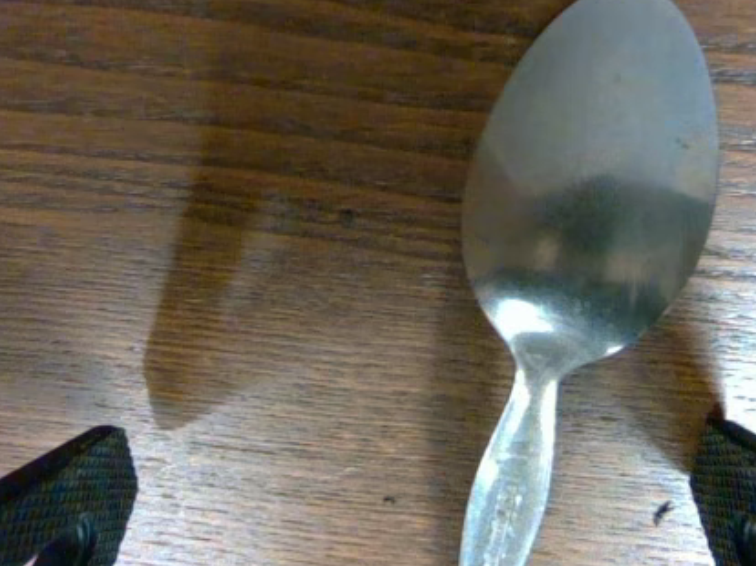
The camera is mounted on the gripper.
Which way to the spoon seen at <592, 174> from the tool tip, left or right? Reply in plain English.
To bring the tool in line with the spoon seen at <592, 174>, nudge it right.
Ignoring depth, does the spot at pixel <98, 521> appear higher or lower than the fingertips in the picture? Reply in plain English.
In the picture, the spot at pixel <98, 521> appears lower than the fingertips.
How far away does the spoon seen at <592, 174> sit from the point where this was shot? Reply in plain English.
The spoon seen at <592, 174> appears at a camera distance of 7 centimeters.
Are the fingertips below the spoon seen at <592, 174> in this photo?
Yes.
